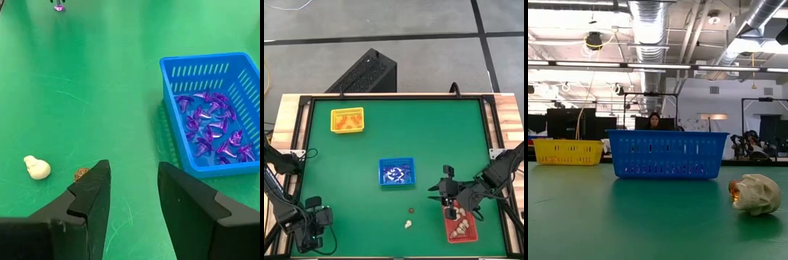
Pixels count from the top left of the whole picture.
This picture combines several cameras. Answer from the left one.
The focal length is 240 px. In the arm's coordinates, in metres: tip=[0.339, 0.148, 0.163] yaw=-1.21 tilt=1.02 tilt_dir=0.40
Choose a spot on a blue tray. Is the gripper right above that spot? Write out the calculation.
Blue tray: at (234, 115)
Spot straight below the gripper: (134, 243)
Gap right in the image: about 0.139 m
Gap up in the image: about 0.153 m
Image right, in the arm's axes = (cos(yaw), sin(yaw)) = (cos(-1.21), sin(-1.21)) = (0.353, -0.936)
Image up, in the arm's axes = (-sin(yaw), cos(yaw)) = (0.936, 0.353)
Move = gap right * image right + gap up * image up = 0.139 * (0.353, -0.936) + 0.153 * (0.936, 0.353) = (0.192, -0.076) m
New position = tip + move = (0.339, 0.148) + (0.192, -0.076) = (0.531, 0.072) m
Distance to move = sqrt(0.192^2 + (-0.076)^2) = 0.206 m
Lined up (within 0.02 m)? 0.206 >= 0.02, so no
